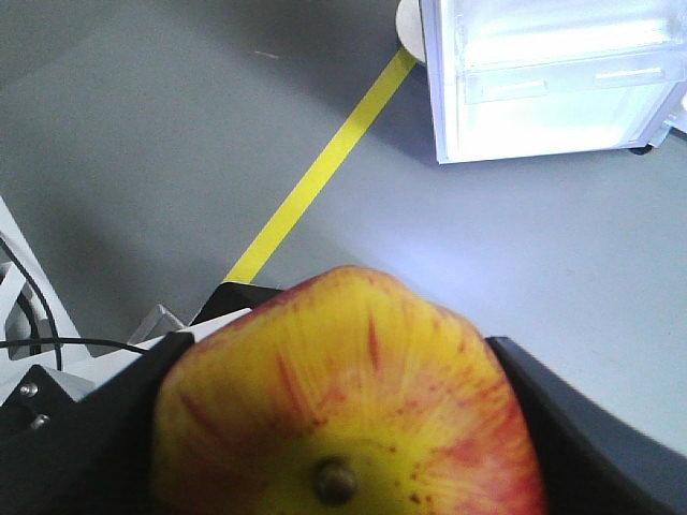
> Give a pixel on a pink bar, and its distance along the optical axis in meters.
I can't answer that: there isn't a pink bar in the photo.
